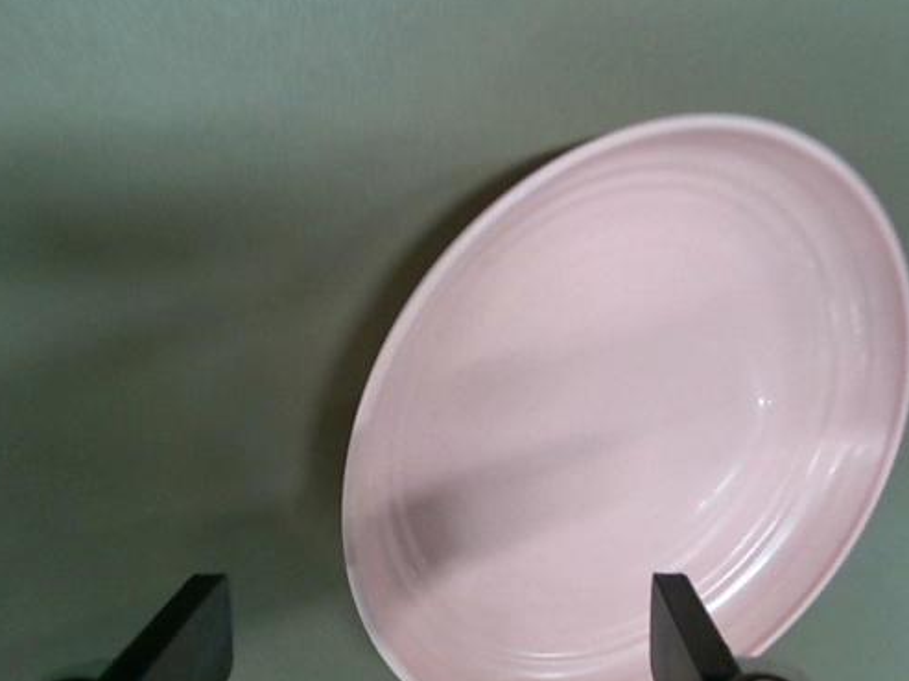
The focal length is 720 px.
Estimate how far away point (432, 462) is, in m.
0.202
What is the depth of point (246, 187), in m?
0.166
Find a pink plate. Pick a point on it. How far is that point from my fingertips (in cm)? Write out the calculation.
Where the fingertips would meet: at (442, 590), depth: about 16.4 cm
Pink plate: at (648, 375), depth: about 22.6 cm
Ahead = object depth - fingertip depth = 22.6 - 16.4 = 6.2 cm
Right of the fingertips: about 6.1 cm
Down from the fingertips: about -4.5 cm
Distance = sqrt(ahead^2 + right^2 + down^2) = sqrt(6.2^2 + 6.1^2 + (-4.5)^2) = 9.8 cm
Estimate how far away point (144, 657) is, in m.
0.117
